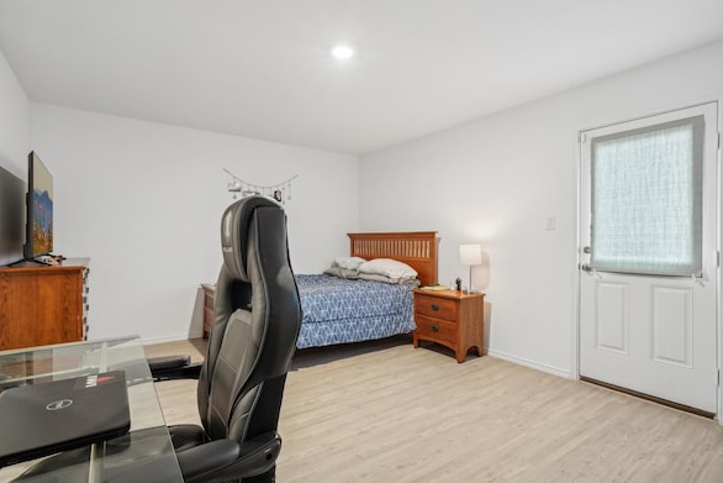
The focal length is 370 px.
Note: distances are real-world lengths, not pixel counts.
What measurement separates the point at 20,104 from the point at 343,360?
144 inches

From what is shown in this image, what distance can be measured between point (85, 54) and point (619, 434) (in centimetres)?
430

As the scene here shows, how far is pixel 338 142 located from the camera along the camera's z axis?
16.5 feet

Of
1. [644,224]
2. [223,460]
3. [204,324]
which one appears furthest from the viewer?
[204,324]

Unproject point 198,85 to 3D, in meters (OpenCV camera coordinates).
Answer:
(-1.39, -1.32, 3.12)

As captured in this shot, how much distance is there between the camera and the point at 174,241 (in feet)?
13.8

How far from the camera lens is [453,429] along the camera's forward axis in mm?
2293

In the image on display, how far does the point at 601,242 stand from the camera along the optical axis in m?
3.09

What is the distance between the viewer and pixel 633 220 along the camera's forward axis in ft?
9.54

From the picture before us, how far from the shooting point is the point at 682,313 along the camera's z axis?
2.66 metres

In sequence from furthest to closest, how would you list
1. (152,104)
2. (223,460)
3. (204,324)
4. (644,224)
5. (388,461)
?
(204,324), (152,104), (644,224), (388,461), (223,460)

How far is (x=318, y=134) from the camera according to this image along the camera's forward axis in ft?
15.1

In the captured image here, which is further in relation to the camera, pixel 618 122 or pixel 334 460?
pixel 618 122

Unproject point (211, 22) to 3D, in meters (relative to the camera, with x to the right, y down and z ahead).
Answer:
(-0.91, -1.31, 2.22)

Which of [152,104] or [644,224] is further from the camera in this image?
[152,104]

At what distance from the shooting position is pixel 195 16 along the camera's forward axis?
2158 mm

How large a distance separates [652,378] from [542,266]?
1.12 meters

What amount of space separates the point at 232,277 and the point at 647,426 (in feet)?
8.83

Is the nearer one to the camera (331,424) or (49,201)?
(331,424)

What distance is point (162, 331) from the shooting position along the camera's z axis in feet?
13.5

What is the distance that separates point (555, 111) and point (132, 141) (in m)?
4.25

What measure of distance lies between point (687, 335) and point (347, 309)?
2.60m

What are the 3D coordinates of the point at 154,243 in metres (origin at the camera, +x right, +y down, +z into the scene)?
(-2.33, 0.03, 4.10)
